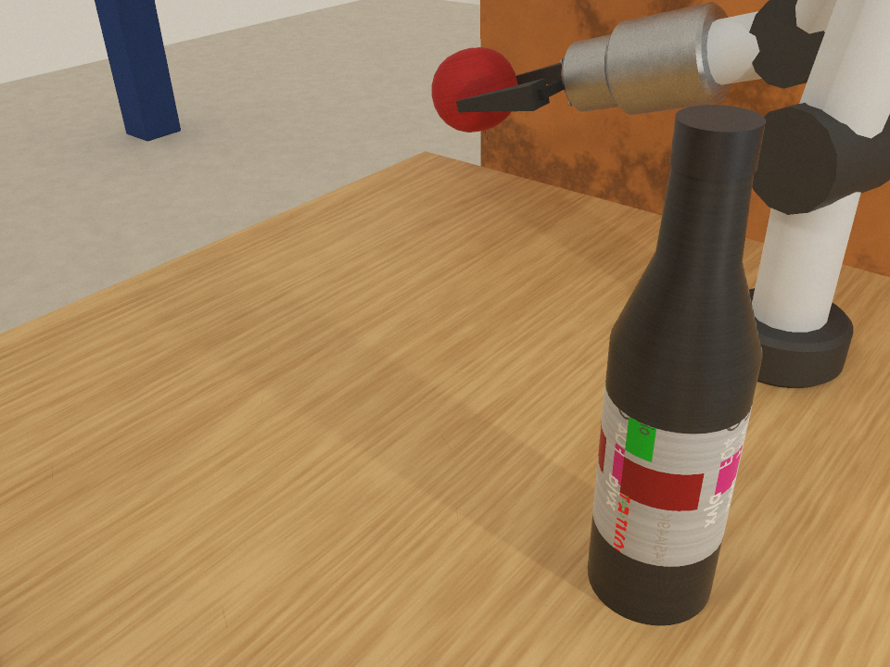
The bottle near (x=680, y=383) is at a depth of 309 mm.
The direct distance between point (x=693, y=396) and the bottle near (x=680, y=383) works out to 8 mm.
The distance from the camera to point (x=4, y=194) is 2992 mm.
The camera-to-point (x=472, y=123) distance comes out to 758 mm.
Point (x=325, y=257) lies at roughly 711 mm from the camera.
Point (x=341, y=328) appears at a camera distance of 612 mm.
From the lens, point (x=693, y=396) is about 311 mm away.
